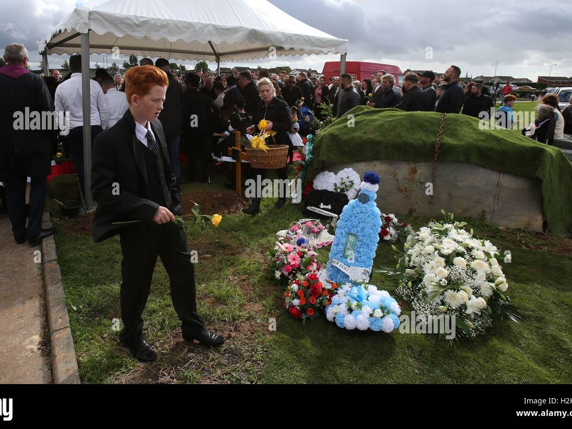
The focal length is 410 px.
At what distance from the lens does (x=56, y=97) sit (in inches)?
251

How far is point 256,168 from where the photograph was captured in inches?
264

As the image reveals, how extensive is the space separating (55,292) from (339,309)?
2892mm

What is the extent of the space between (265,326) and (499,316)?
2359 millimetres

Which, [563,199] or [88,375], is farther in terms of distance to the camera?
[563,199]

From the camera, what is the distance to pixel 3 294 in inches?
168

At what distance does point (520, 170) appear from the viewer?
20.3ft

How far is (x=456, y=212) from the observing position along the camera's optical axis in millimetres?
6682

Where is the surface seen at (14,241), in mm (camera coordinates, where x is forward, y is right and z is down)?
(5547, -3714, 364)

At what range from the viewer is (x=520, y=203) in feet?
20.9

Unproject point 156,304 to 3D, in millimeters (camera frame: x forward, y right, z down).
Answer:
(4088, -1287, 895)

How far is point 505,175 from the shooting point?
632 centimetres

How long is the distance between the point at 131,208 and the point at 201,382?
1.44 meters

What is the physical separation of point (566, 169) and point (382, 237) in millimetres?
3140

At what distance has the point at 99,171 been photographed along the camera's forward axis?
2.64 metres

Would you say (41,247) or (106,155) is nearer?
(106,155)

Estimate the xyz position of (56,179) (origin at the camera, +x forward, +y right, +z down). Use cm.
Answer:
(746, -420, -64)

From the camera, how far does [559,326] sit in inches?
161

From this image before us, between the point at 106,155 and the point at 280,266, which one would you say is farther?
the point at 280,266

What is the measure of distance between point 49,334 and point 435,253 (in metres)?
3.81
